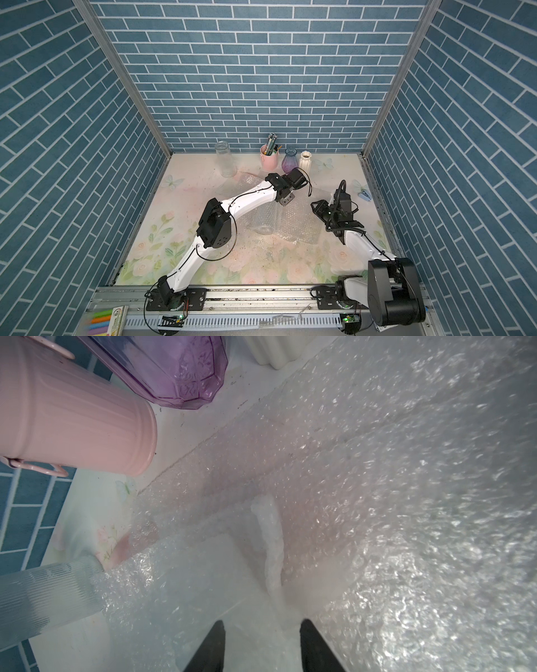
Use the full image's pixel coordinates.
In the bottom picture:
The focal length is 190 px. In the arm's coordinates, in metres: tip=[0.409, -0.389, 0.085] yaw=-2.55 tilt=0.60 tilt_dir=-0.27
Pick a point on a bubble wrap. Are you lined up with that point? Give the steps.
Bubble wrap: at (377, 481)
Where the gripper would land, going straight down: (295, 577)
Gap right in the picture ≈ 0.057 m
Gap up in the picture ≈ 0.069 m
Picture right, in the arm's axes = (cos(yaw), sin(yaw)) = (cos(-2.55), sin(-2.55)) = (-0.830, -0.558)
Picture up, in the arm's axes = (-sin(yaw), cos(yaw)) = (0.558, -0.830)
Move = gap right · picture right + gap up · picture up = 0.057 · (-0.830, -0.558) + 0.069 · (0.558, -0.830) = (-0.009, -0.089) m
Goal = tip + move = (0.409, -0.389) + (-0.009, -0.089) = (0.400, -0.478) m
Length of the move = √((-0.009)² + (-0.089)²) = 0.089 m
Lined up (within 0.02 m)? 0.089 ≥ 0.02, so no
